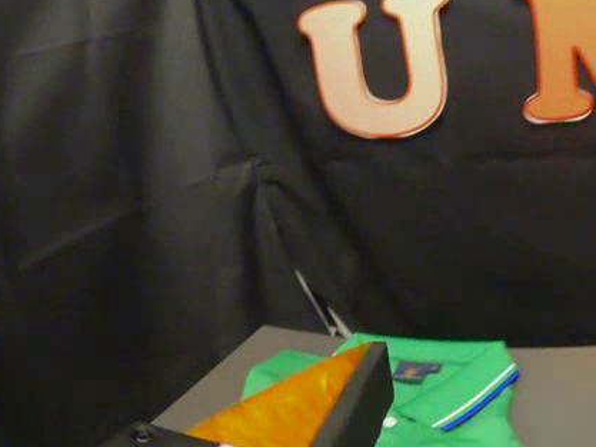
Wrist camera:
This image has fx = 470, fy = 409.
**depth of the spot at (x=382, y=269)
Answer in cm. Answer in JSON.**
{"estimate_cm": 113.7}

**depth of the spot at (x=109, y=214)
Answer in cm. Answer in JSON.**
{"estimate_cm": 91.2}

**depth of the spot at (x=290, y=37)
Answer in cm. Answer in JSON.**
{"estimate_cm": 99.9}

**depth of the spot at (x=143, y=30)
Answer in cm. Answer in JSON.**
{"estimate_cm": 90.1}

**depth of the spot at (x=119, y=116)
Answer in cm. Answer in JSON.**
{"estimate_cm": 90.1}

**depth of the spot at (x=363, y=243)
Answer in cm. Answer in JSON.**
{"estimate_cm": 113.3}

